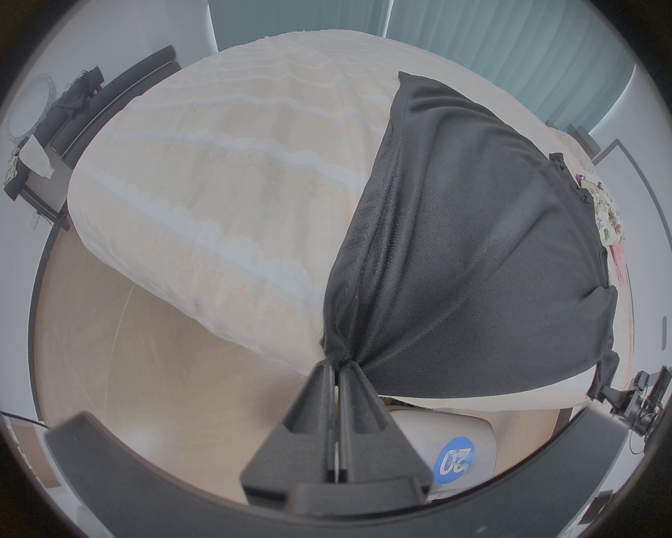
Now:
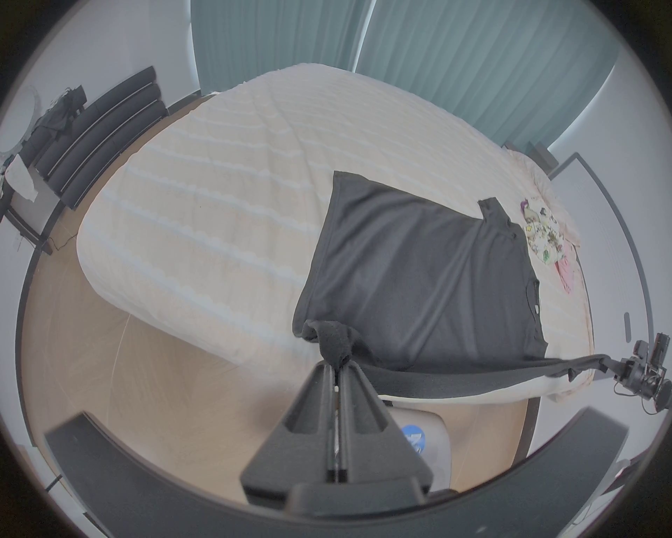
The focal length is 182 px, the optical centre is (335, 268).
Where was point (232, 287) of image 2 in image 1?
[205, 184]
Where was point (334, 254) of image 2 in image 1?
[392, 143]
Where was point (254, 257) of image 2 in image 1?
[253, 144]
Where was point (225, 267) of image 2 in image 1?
[203, 160]
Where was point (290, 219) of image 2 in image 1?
[317, 109]
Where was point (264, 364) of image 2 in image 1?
[244, 336]
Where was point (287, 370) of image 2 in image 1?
[290, 354]
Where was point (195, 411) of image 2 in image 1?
[193, 392]
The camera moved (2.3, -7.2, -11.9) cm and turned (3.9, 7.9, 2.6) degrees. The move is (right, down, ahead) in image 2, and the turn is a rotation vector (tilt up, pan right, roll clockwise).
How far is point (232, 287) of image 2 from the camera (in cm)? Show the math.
Match in image 1: (205, 184)
Lens distortion: too large to triangulate
Depth by eye ≈ 21.3 cm
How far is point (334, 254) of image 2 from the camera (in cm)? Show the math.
Match in image 1: (392, 143)
Lens distortion: too large to triangulate
Depth by eye ≈ 25.3 cm
